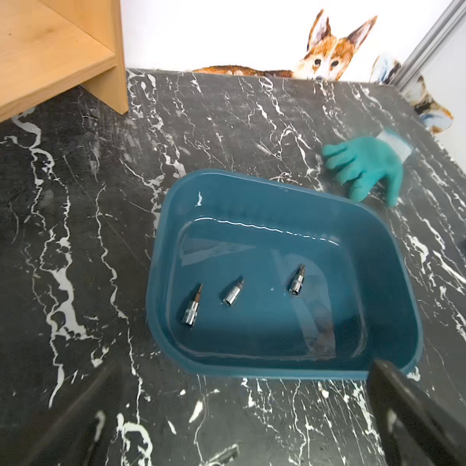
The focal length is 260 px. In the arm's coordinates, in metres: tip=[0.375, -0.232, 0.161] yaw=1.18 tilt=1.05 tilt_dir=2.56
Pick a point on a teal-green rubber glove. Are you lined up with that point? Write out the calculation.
Teal-green rubber glove: at (368, 160)
Where the gripper would land if it went straight down: (190, 388)
Offset right in the image: about 0.244 m
Offset up in the image: about 0.296 m
Image right, in the arm's axes = (cos(yaw), sin(yaw)) = (cos(1.18), sin(1.18)) = (0.381, 0.925)
Image up, in the arm's axes = (-sin(yaw), cos(yaw)) = (-0.925, 0.381)
Move = offset right * image right + offset up * image up = 0.244 * (0.381, 0.925) + 0.296 * (-0.925, 0.381) = (-0.181, 0.338) m
Goal = tip + move = (0.375, -0.232) + (-0.181, 0.338) = (0.194, 0.106) m
Distance to move = sqrt((-0.181)^2 + 0.338^2) = 0.383 m
Lined up (within 0.02 m)? 0.383 >= 0.02, so no
